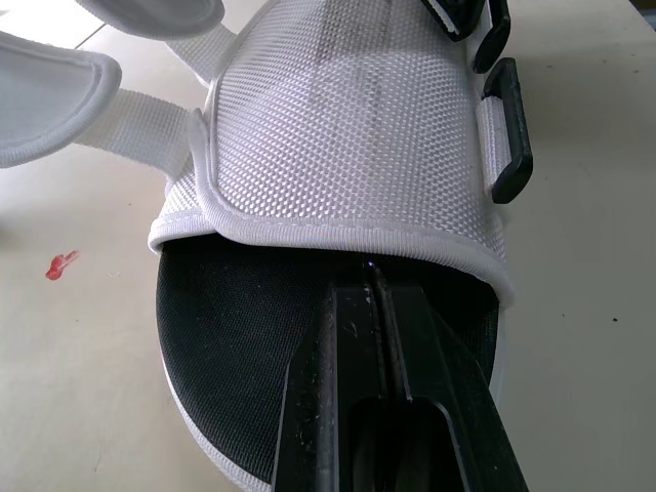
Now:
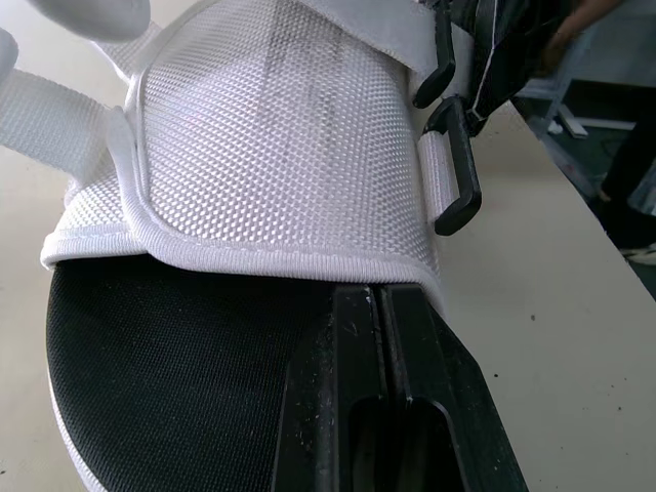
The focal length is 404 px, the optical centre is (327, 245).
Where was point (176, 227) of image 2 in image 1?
moved
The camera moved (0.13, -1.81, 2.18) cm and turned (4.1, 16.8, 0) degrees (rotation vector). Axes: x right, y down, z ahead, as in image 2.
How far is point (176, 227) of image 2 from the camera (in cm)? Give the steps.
Same point in image 1: it moved, so can't triangulate
Depth by eye ≈ 8.7 cm
